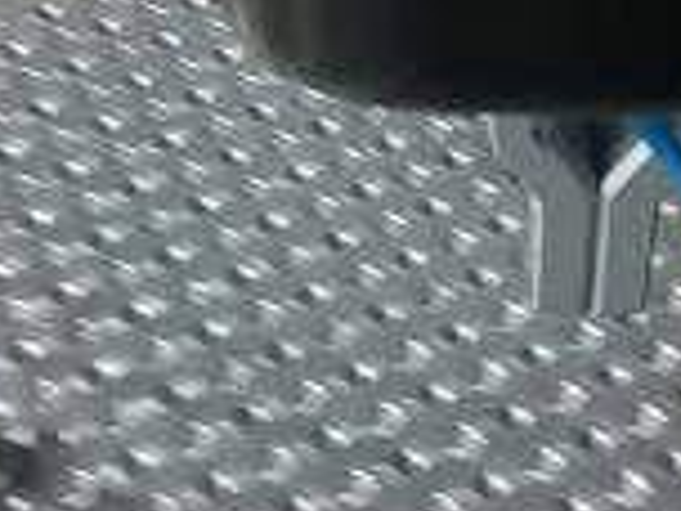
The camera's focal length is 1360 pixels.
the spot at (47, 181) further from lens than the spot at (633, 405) Yes
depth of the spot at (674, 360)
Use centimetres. Around 34.1 centimeters
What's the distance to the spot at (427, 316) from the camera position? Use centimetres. Around 35.1 centimeters
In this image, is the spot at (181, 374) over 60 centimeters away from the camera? No
